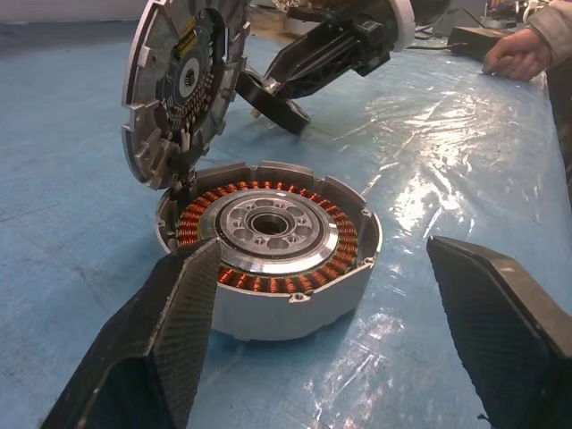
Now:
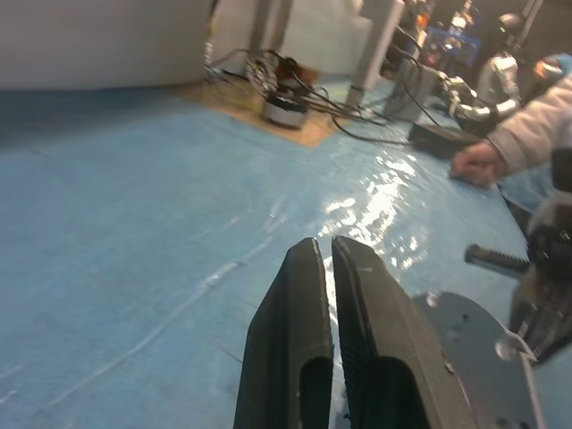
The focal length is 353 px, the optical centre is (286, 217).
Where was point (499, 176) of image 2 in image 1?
[541, 65]
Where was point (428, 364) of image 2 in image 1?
on the gripper
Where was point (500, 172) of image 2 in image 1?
[542, 60]
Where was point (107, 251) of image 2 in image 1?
[106, 100]
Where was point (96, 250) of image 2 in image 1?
[98, 100]
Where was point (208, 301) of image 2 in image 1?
hidden
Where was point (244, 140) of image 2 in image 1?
[258, 49]
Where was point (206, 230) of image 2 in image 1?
hidden
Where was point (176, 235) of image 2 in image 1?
hidden
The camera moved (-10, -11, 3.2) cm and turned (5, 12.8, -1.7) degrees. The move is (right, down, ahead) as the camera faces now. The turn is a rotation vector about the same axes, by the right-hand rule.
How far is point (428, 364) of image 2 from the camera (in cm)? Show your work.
Match in image 1: it moves with the camera, so can't triangulate
Depth by eye ≈ 6.1 cm
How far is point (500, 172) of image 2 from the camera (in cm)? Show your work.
Match in image 1: (542, 60)
Lens distortion: small
Corrected for the turn = (542, 60) rotated by (-5, -12.8, 1.7) degrees = (435, 117)
Parallax in x = 435 - 500 = -65 px
Pixels from centre = 435 - 286 = 149 px
Depth = (focal length · move right - pixels from centre · move ahead) / parallax = (353 · (-10) - 149 · 3.2) / (-65) = (-3530 - 476.8) / (-65) = -4006.8 / (-65) = 61.6 cm
